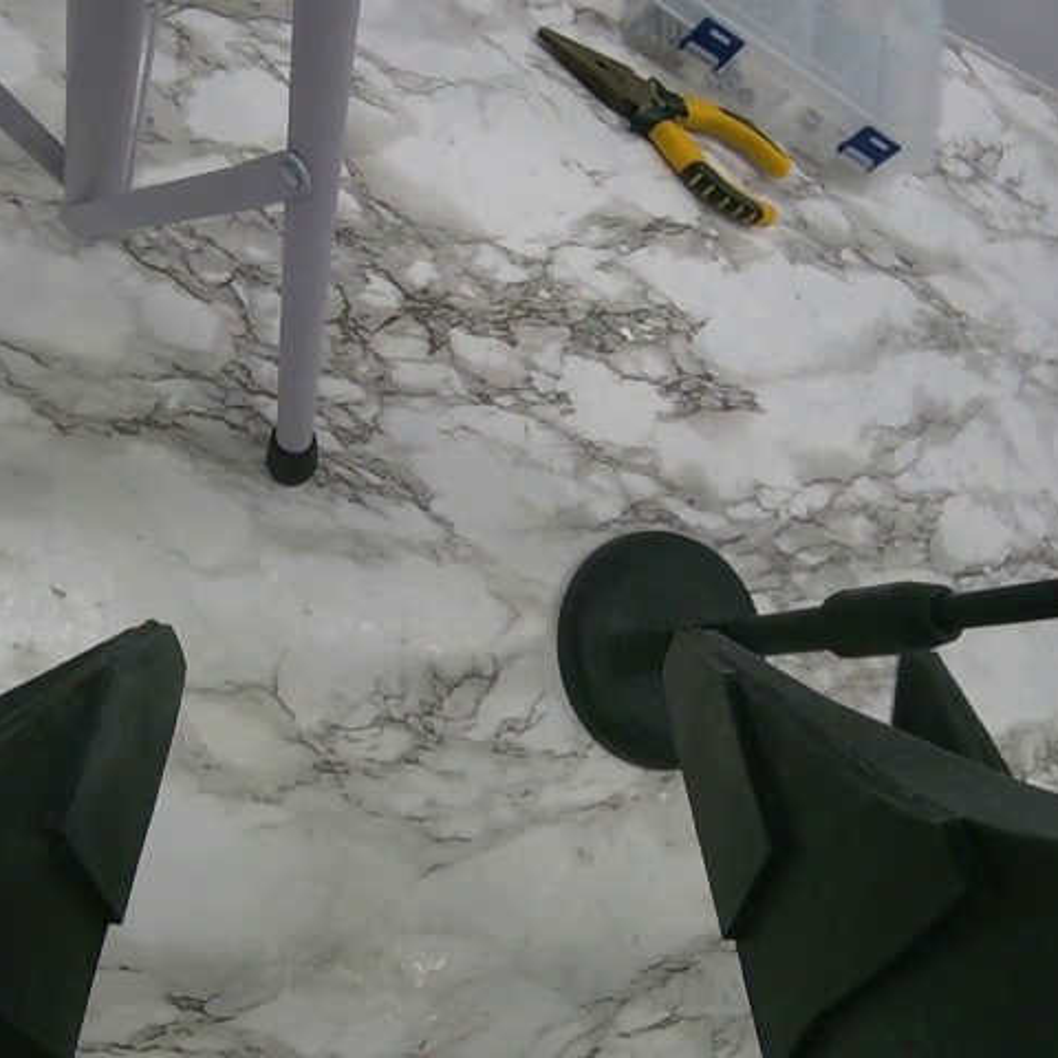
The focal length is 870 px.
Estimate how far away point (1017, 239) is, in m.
0.606
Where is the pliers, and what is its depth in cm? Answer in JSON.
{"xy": [657, 111], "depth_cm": 45.6}
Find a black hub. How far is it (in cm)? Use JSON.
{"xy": [653, 585], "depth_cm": 39.8}
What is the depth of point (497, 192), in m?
0.416
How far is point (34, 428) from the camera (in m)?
0.308
